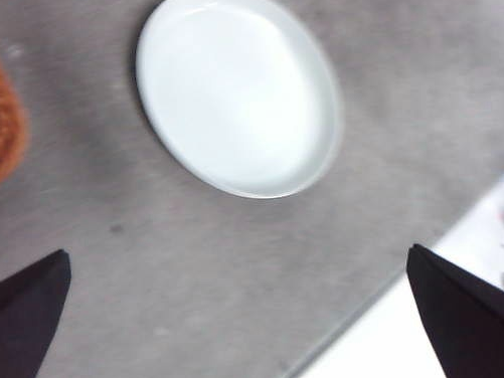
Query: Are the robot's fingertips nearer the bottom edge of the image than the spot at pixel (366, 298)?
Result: No.
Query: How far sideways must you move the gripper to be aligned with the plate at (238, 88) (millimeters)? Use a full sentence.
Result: The arm's lateral step to align the jaws with the plate is 3 mm left.
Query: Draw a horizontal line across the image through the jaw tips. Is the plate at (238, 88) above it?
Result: Yes.
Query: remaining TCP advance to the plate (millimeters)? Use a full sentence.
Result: Counting only the direction the gripper points, the plate is ahead of the jaw tips by 278 mm.
